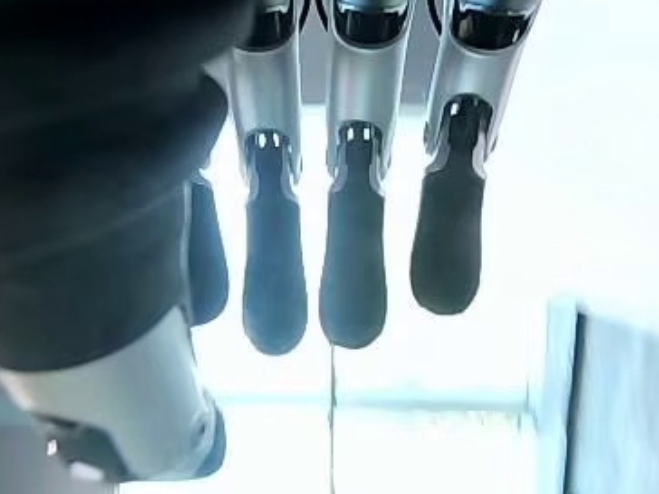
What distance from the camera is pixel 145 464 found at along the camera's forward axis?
0.09m

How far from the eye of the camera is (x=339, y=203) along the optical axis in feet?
0.46

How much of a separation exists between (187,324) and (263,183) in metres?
0.06

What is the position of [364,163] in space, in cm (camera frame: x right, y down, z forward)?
(0.9, -2.0, 13.6)

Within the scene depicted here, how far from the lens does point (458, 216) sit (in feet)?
0.45

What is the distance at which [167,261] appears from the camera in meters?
0.07

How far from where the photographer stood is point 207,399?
9.9 centimetres

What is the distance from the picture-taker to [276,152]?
0.14m

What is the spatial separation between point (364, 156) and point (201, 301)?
0.05m

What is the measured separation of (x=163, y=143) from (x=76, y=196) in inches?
0.43

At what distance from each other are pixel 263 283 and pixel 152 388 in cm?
6.6

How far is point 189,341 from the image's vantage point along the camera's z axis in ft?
0.28

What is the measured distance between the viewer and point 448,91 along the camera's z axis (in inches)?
5.00

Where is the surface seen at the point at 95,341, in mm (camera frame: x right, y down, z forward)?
(-31, 12, 70)

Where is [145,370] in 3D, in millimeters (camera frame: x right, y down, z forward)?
(-27, 18, 77)

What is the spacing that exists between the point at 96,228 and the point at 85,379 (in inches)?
0.98

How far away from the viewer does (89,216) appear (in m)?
0.06
